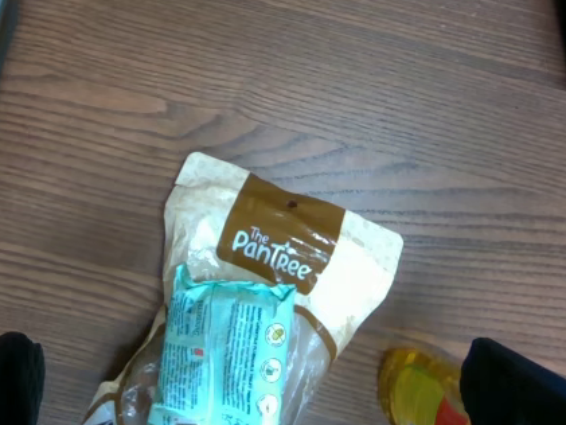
* **distance camera to the point at (x=168, y=180):** 11.8 in
* **line length the point at (x=239, y=149) to the point at (x=129, y=227):** 3.7 in
* **camera depth of the point at (x=77, y=410):** 11.2 in
* **camera-to-point at (x=254, y=12) distance:** 12.4 in
* **measured depth of the point at (x=239, y=149):** 12.1 in
* **3D dist the point at (x=254, y=12) to the point at (x=332, y=34):** 2.3 in
